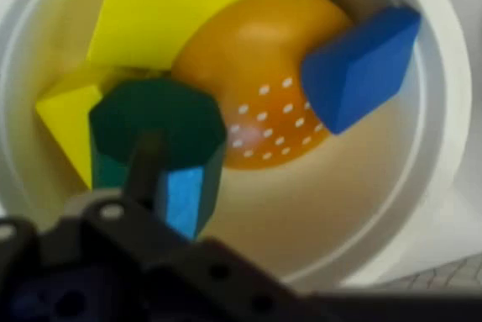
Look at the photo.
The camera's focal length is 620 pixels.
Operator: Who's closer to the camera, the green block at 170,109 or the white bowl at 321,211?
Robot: the green block
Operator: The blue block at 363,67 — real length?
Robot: 3.9 cm
